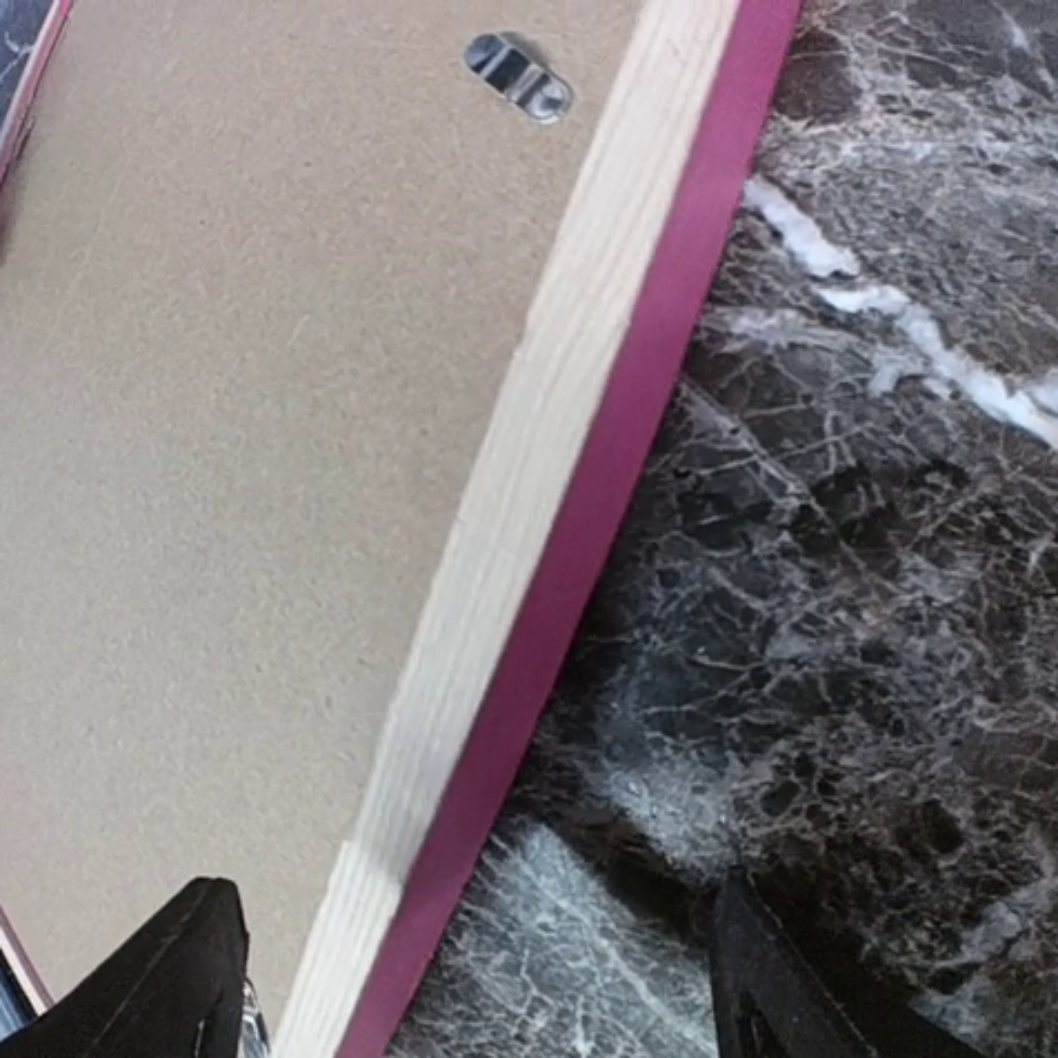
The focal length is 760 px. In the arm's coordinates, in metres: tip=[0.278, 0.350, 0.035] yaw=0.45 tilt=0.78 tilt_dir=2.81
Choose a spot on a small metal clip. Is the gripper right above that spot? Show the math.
Small metal clip: at (498, 61)
Spot straight below the gripper: (564, 870)
Gap right in the image ≈ 0.000 m
Gap up in the image ≈ 0.132 m
Image right, in the arm's axes = (cos(yaw), sin(yaw)) = (cos(0.45), sin(0.45)) = (0.900, 0.435)
Image up, in the arm's axes = (-sin(yaw), cos(yaw)) = (-0.435, 0.900)
Move = gap right × image right + gap up × image up = 0.000 × (0.900, 0.435) + 0.132 × (-0.435, 0.900) = (-0.057, 0.119) m
Goal = tip + move = (0.278, 0.350) + (-0.057, 0.119) = (0.221, 0.469) m
Distance to move = √((-0.057)² + 0.119²) = 0.132 m
Lined up (within 0.02 m)? 0.132 ≥ 0.02, so no
